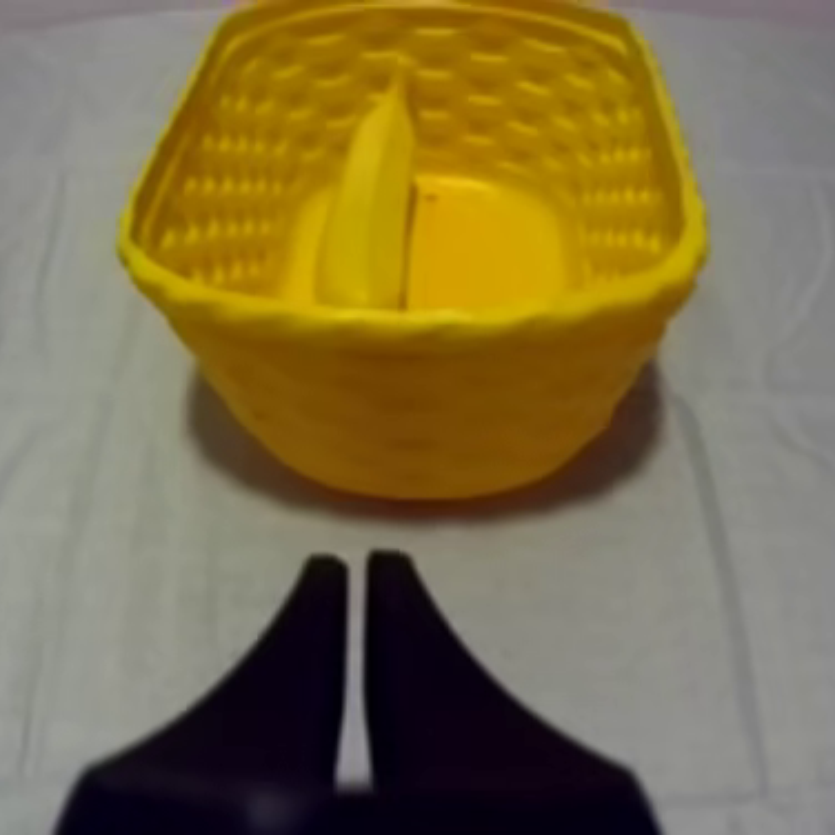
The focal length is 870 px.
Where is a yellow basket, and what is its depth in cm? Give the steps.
Position in the image: (420, 411)
Edge pixels: (118, 249), (707, 249)
Span in the image = 707 − 118 = 589 px
Physical span ≈ 17.1 cm
Depth = focal length × physical span / span in the image = 870 × 17.1 / 589 = 25.3 cm
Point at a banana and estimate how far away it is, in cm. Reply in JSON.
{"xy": [367, 198], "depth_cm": 36.6}
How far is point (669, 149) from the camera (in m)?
0.273
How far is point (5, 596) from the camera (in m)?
0.290
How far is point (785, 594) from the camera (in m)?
0.284
